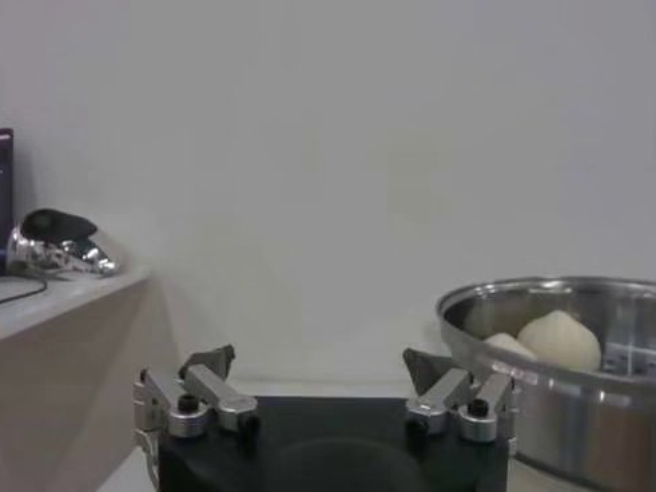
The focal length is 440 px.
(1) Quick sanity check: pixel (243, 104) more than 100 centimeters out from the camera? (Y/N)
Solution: N.
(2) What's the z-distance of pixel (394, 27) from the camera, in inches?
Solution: About 26.6 inches.
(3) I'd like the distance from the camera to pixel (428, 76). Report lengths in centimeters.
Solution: About 67.6 centimeters.
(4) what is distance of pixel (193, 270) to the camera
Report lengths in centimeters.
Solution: About 75.8 centimeters.
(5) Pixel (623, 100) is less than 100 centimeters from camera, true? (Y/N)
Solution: Y.
